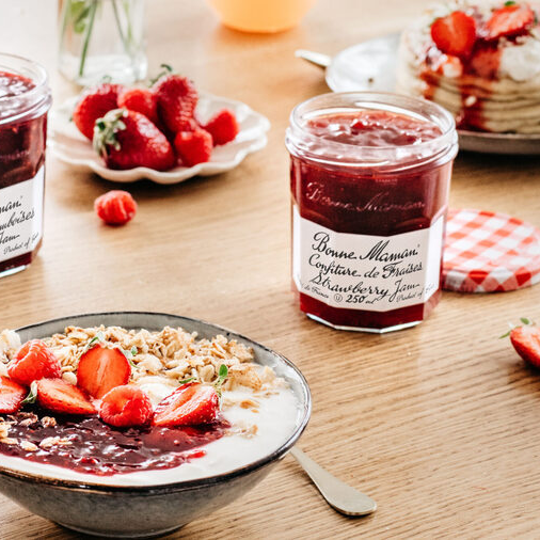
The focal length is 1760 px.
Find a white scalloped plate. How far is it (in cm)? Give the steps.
Pixel: (206, 107)
Edge pixels: (48, 149), (266, 139)
Span in the image = sqrt((266 - 48)^2 + (149 - 139)^2) = 218 px
Actual span ≈ 11.8 cm
Distance = focal length * actual span / span in the image = 1760 * 11.8 / 218 = 95.3 cm
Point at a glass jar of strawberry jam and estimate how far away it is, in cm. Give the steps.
Pixel: (369, 207)
Edge pixels: (367, 331), (371, 92)
Span in the image = sqrt((371 - 367)^2 + (331 - 92)^2) = 239 px
Actual span ≈ 10.6 cm
Distance = focal length * actual span / span in the image = 1760 * 10.6 / 239 = 78.1 cm
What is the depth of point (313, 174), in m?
0.778
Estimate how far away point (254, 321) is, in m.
0.806
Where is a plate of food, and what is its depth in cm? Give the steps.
Pixel: (155, 131)
Edge pixels: (52, 131), (266, 131)
Span in the image = 266 - 52 = 214 px
Actual span ≈ 11.2 cm
Distance = focal length * actual span / span in the image = 1760 * 11.2 / 214 = 92.1 cm
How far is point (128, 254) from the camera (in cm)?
86.3
